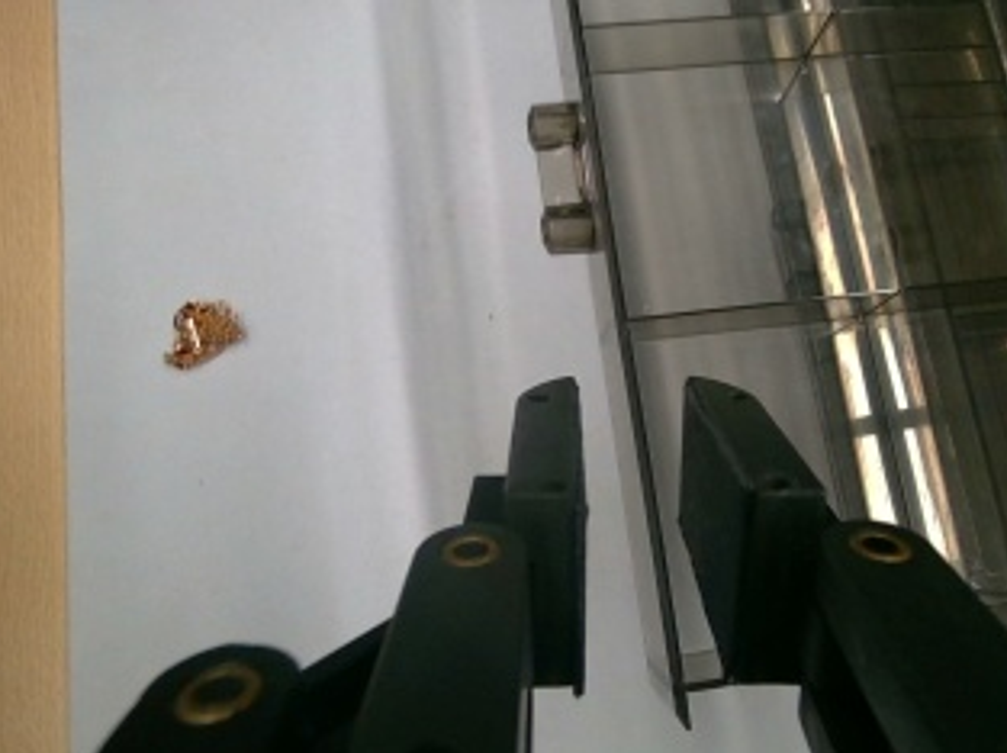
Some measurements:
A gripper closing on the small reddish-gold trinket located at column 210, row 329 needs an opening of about 20 mm.
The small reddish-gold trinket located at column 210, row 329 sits 213 mm from the camera.
